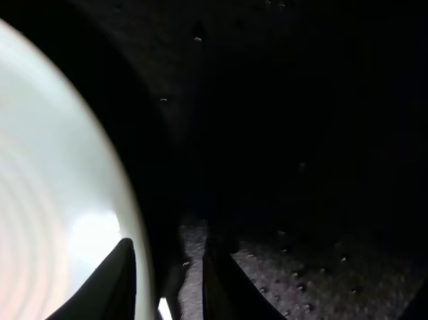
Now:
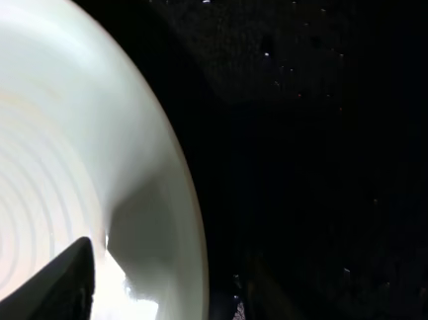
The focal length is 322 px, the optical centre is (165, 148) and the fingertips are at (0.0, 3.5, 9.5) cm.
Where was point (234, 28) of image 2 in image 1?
[165, 13]
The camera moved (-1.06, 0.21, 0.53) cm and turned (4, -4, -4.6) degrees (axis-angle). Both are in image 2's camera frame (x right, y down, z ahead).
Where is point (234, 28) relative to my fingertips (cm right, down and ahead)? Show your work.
Same point in image 1: (165, 13)
Lens distortion: small
With the camera's turn undone = (165, 13) rotated by (-4, 4, 4.6) degrees = (197, 40)
Disparity in x = 197 - 234 = -37 px
Pixels from centre = 197 - 165 = 32 px
Depth = (focal length · move right - pixels from centre · move ahead) / disparity = (322 · (-1.06) - 32 · 0.53) / (-37) = (-341.32 - 16.96) / (-37) = -358.28 / (-37) = 9.7 cm
Right of the camera = (x - centre x) · depth / focal length = (234 - 165) · 9.7 / 322 = 2.1 cm
Down from the camera = (y - centre y) · depth / focal length = (28 - 148) · 9.7 / 322 = -3.6 cm
From the fingertips = (right, down, depth) - fingertips = (2.1, -3.6, 9.7) - (0.0, 3.5, 9.5) = (2.1, -7.1, 0.2) cm
Is that point where the fingertips would close? no
